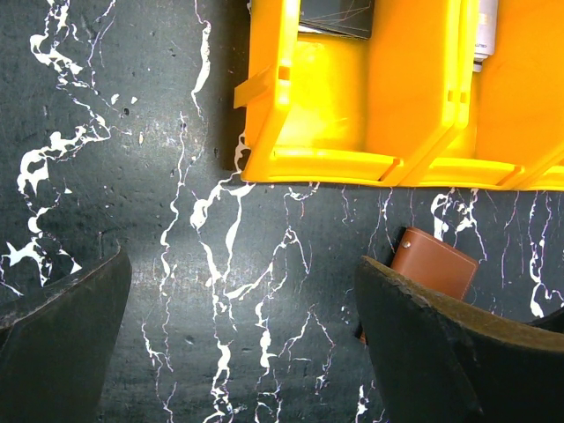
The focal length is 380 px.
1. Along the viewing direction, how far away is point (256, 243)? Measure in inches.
11.1 inches
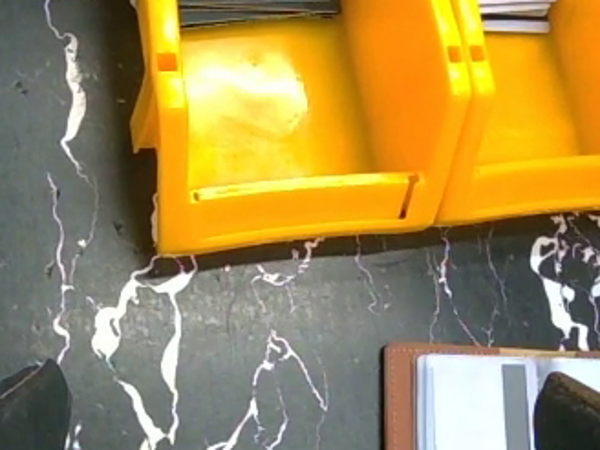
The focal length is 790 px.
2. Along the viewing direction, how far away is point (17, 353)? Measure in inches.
12.1 inches
